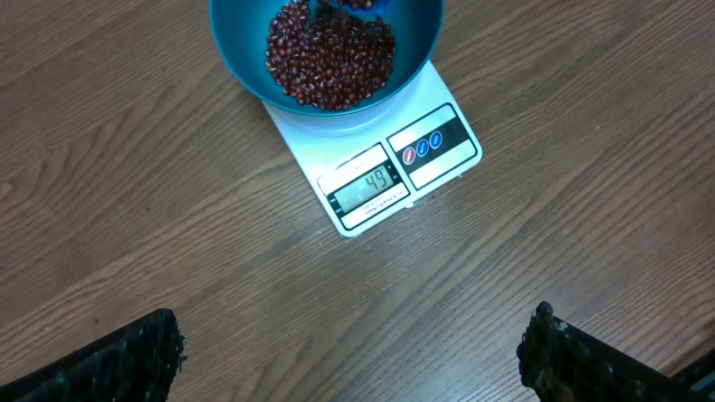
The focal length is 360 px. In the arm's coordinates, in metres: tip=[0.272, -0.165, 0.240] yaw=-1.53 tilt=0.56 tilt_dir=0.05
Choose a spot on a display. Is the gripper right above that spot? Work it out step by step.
Display: pixel (373, 182)
Going straight down, the gripper lands at: (358, 265)
Gap right in the picture ≈ 0.013 m
Gap up in the picture ≈ 0.077 m
Picture right, in the arm's axes = (cos(yaw), sin(yaw)) = (cos(-1.53), sin(-1.53)) = (0.041, -0.999)
Picture up, in the arm's axes = (-sin(yaw), cos(yaw)) = (0.999, 0.041)
Move = gap right × picture right + gap up × picture up = 0.013 × (0.041, -0.999) + 0.077 × (0.999, 0.041) = (0.077, -0.010) m
Goal = tip + move = (0.272, -0.165) + (0.077, -0.010) = (0.349, -0.175) m
Distance to move = √(0.077² + (-0.010)²) = 0.078 m
Lined up (within 0.02 m)? 0.078 ≥ 0.02, so no
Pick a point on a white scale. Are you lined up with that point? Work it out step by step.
White scale: pixel (381, 154)
Going straight down, the gripper lands at: (358, 265)
Gap right in the picture ≈ 0.019 m
Gap up in the picture ≈ 0.102 m
Picture right, in the arm's axes = (cos(yaw), sin(yaw)) = (cos(-1.53), sin(-1.53)) = (0.041, -0.999)
Picture up, in the arm's axes = (-sin(yaw), cos(yaw)) = (0.999, 0.041)
Move = gap right × picture right + gap up × picture up = 0.019 × (0.041, -0.999) + 0.102 × (0.999, 0.041) = (0.103, -0.015) m
Goal = tip + move = (0.272, -0.165) + (0.103, -0.015) = (0.375, -0.180) m
Distance to move = √(0.103² + (-0.015)²) = 0.104 m
Lined up (within 0.02 m)? 0.104 ≥ 0.02, so no
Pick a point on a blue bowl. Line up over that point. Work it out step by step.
Blue bowl: pixel (241, 17)
Going straight down, the gripper lands at: (358, 265)
Gap right in the picture ≈ -0.096 m
Gap up in the picture ≈ 0.202 m
Picture right, in the arm's axes = (cos(yaw), sin(yaw)) = (cos(-1.53), sin(-1.53)) = (0.041, -0.999)
Picture up, in the arm's axes = (-sin(yaw), cos(yaw)) = (0.999, 0.041)
Move = gap right × picture right + gap up × picture up = -0.096 × (0.041, -0.999) + 0.202 × (0.999, 0.041) = (0.198, 0.104) m
Goal = tip + move = (0.272, -0.165) + (0.198, 0.104) = (0.470, -0.061) m
Distance to move = √(0.198² + 0.104²) = 0.224 m
Already lined up (within 0.02 m)? 0.224 ≥ 0.02, so no
